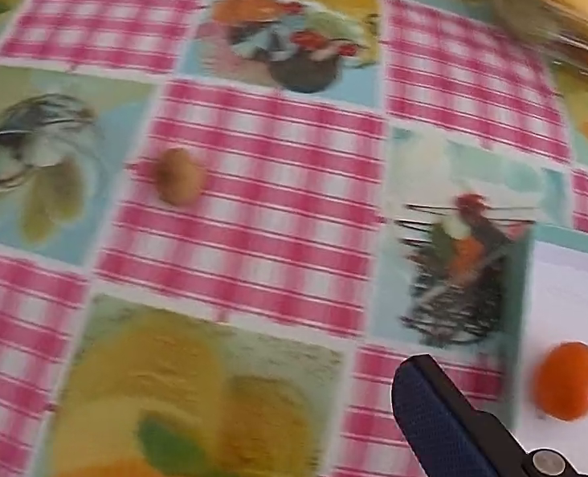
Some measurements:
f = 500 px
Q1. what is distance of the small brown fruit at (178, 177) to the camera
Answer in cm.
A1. About 22 cm.

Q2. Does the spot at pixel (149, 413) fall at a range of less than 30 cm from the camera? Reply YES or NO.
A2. YES.

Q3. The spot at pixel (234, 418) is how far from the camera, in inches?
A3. About 8 in.

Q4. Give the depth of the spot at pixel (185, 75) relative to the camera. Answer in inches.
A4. About 10 in.

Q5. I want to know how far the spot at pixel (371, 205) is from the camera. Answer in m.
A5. About 0.25 m.

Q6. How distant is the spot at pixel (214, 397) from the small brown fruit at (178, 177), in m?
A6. About 0.10 m.

